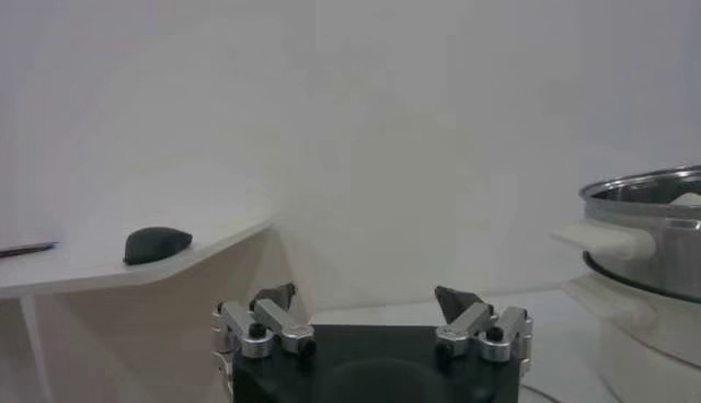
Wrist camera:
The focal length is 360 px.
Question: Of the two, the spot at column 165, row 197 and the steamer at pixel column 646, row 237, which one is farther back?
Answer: The spot at column 165, row 197

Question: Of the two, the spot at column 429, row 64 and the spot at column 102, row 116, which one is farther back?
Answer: The spot at column 102, row 116

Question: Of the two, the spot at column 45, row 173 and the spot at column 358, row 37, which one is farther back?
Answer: The spot at column 45, row 173

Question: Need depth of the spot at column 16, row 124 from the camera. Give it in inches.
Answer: About 32.0 inches

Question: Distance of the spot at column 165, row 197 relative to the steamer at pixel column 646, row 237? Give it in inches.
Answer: About 32.0 inches

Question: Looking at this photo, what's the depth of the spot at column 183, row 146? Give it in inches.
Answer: About 29.7 inches

